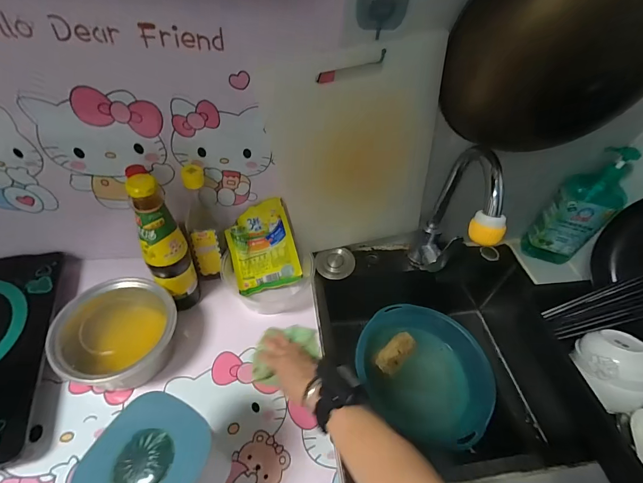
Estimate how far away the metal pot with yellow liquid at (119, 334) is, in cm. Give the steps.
Opposite edges: (47, 333), (175, 332)
Actual size ≈ 19.5 cm
Size in pixels = √((175 - 47)² + (333 - 332)²) = 128 px
Focal length ≈ 330 px
Depth = focal length · actual size / size in pixels = 330 · 19.5 / 128 = 50.3 cm
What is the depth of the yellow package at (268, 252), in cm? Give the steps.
Opposite edges: (252, 205), (273, 289)
Actual size ≈ 16.1 cm
Size in pixels = √((273 - 252)² + (289 - 205)²) = 87 px
Depth = focal length · actual size / size in pixels = 330 · 16.1 / 87 = 61.1 cm
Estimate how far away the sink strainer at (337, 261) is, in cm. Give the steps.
Opposite edges: (314, 263), (355, 263)
Actual size ≈ 8.7 cm
Size in pixels = 355 - 314 = 41 px
Depth = focal length · actual size / size in pixels = 330 · 8.7 / 41 = 70.0 cm
